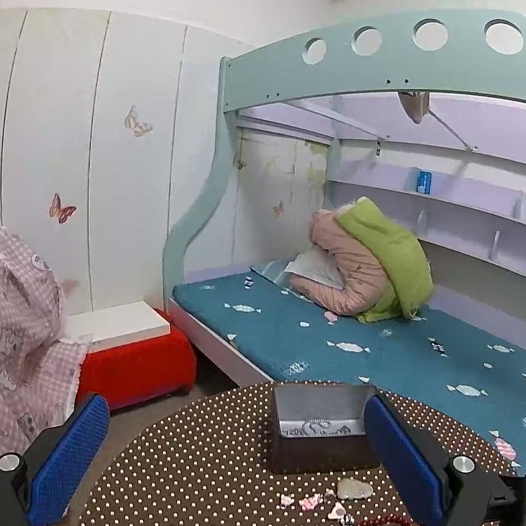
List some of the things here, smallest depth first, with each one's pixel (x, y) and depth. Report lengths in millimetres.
- dark brown storage box: [316, 428], 412 mm
- red ottoman: [137, 372], 1288 mm
- white box: [110, 327], 1295 mm
- green blanket: [405, 262], 1339 mm
- pink blanket: [365, 279], 1356 mm
- blue can: [424, 178], 1446 mm

